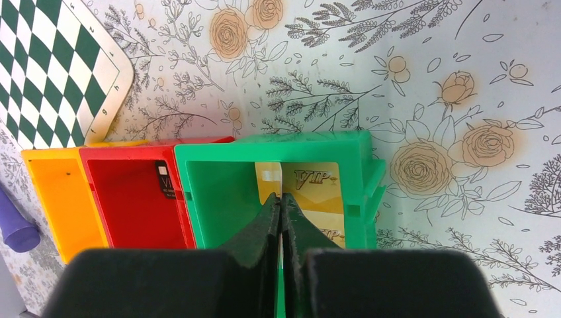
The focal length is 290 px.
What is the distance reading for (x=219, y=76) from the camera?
251 millimetres

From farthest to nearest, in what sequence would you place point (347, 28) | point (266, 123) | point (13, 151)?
point (13, 151) > point (266, 123) > point (347, 28)

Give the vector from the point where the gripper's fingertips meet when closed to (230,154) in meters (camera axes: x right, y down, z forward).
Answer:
(-0.029, -0.023, 0.013)

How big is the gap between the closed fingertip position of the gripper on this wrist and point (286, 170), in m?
0.055

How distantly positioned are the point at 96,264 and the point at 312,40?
0.665 feet

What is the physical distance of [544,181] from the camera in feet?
0.541

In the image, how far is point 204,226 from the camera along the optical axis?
200mm

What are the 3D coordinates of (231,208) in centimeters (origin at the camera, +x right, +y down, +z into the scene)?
(-4.0, 3.6, 22.3)

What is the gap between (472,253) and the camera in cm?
19.5

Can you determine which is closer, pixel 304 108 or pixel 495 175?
pixel 495 175

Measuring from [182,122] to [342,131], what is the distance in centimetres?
16.4

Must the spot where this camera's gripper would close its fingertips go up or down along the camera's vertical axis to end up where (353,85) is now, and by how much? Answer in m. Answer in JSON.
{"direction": "up", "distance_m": 0.072}

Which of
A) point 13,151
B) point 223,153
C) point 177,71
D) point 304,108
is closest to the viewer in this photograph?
point 223,153

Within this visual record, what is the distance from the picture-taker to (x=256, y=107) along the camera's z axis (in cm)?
24.2

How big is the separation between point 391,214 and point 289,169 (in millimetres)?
85

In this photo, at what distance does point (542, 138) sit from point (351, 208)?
0.395ft

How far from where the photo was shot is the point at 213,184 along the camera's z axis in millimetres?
203

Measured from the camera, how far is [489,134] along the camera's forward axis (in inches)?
6.73

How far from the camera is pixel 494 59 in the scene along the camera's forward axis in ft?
0.524

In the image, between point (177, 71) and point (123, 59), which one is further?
point (123, 59)

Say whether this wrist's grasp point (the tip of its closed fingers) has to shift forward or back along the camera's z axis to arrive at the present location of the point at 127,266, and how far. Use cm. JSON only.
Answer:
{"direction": "back", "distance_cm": 11.7}

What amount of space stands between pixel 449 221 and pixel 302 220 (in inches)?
5.64

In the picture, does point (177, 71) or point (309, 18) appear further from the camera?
point (177, 71)

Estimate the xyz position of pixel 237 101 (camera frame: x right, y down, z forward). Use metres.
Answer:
(-0.040, -0.053, 0.249)

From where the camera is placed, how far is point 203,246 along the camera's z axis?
0.202 metres

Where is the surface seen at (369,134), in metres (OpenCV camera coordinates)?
(0.061, -0.020, 0.202)

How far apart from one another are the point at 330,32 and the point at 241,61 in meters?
0.079
